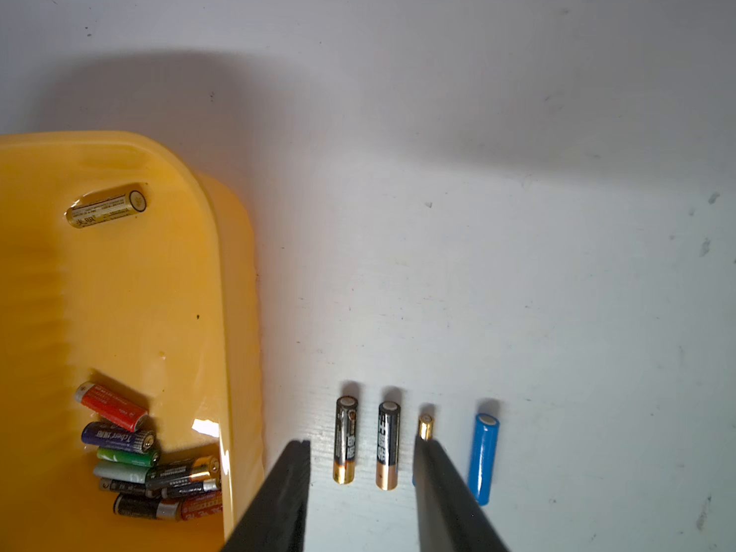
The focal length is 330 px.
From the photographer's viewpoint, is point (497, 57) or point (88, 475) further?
point (88, 475)

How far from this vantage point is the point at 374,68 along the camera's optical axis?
191 millimetres

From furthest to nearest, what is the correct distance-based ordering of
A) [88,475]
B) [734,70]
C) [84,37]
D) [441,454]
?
[88,475], [84,37], [734,70], [441,454]

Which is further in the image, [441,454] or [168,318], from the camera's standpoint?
[168,318]

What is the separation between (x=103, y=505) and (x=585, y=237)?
0.359 metres

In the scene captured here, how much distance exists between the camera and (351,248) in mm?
205

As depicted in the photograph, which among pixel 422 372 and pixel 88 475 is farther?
pixel 88 475

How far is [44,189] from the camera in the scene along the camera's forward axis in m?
0.192

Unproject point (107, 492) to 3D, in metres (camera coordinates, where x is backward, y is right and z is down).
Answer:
(-0.236, -0.188, 0.144)

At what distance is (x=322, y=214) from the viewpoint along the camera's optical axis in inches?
8.02

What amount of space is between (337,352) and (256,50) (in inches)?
7.05

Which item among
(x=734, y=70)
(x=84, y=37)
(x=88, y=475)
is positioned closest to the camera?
(x=734, y=70)

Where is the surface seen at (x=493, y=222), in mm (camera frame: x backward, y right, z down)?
(-196, 72, -29)

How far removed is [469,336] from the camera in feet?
0.673

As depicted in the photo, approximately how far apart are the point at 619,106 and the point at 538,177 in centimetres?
5.2

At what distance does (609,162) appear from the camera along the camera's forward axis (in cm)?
18.7

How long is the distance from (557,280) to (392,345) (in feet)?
0.334

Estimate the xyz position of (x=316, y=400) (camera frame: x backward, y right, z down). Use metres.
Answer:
(-0.219, -0.034, 0.076)

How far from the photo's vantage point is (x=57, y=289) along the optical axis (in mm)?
214

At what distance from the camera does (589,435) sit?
0.678 ft

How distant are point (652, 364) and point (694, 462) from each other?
6.0cm

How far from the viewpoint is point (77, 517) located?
0.228 m
